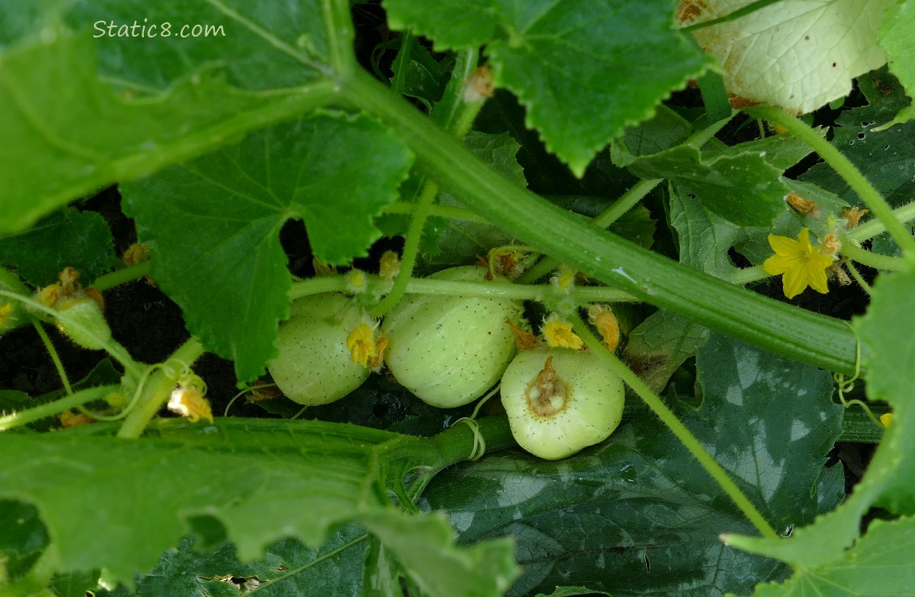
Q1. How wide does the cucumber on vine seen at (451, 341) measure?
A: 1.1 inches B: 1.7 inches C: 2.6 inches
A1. C

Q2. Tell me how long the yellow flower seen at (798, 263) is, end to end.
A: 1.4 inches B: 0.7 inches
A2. A

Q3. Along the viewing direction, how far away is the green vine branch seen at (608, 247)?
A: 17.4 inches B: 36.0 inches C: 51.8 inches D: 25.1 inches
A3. A

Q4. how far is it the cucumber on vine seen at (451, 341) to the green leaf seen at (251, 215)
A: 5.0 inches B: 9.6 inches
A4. A

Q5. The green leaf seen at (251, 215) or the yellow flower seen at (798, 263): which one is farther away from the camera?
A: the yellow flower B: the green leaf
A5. A

